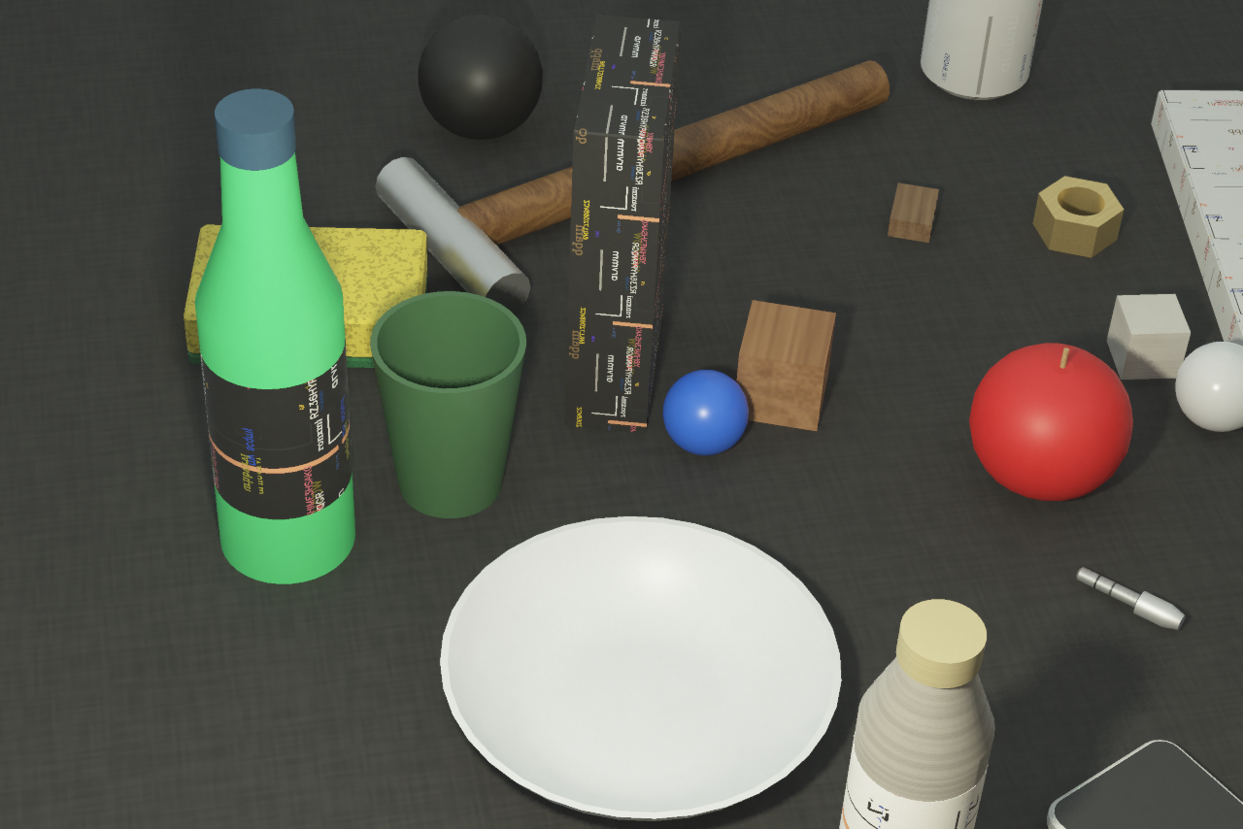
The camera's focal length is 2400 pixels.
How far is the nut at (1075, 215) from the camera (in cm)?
122.8
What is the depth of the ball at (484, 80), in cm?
126.7
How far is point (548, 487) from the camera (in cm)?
110.1
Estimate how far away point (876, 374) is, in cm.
116.8
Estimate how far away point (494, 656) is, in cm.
100.3
